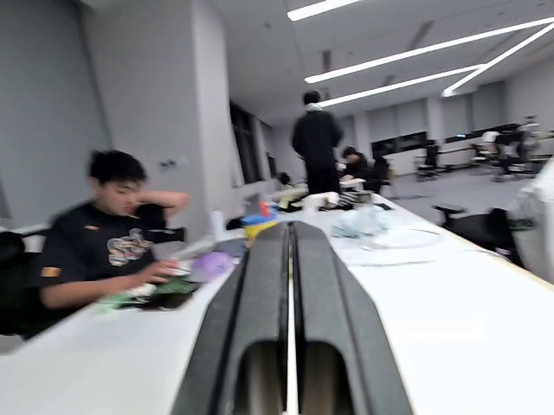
Between point (x=447, y=349) and point (x=321, y=283), the one closer to the camera is point (x=321, y=283).
Looking at point (x=510, y=218) and point (x=436, y=286), the camera sits closer to point (x=436, y=286).
Between point (x=513, y=356) and point (x=155, y=313), the greater distance from the camera belongs to point (x=155, y=313).
Between point (x=510, y=218) and point (x=513, y=356), the distance is 1160 mm.
The distance from the camera to point (x=138, y=325) is 657 mm.
